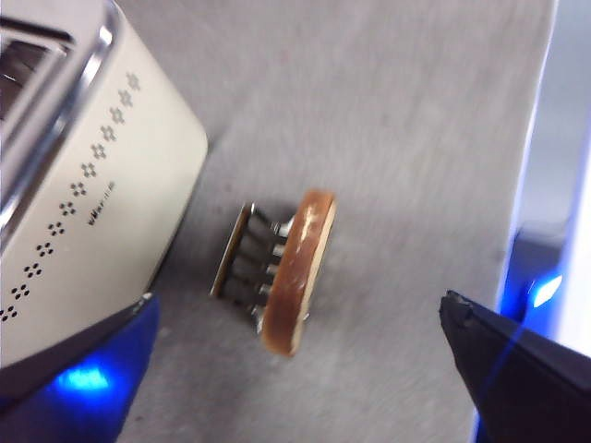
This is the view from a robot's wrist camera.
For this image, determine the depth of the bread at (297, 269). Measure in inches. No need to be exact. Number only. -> 9
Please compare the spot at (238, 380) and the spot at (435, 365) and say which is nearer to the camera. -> spot at (238, 380)
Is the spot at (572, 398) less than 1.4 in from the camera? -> no
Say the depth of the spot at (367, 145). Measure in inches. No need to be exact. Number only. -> 16
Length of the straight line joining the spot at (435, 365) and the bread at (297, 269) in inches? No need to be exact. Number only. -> 7
